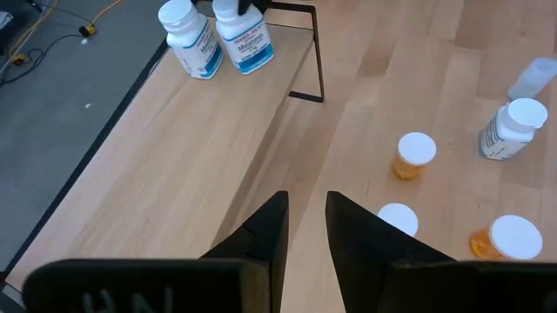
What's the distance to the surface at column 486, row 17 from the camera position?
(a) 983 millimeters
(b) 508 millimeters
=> b
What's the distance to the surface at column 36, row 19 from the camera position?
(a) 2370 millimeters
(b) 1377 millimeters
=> a
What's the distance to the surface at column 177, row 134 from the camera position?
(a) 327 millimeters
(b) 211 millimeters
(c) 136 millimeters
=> a
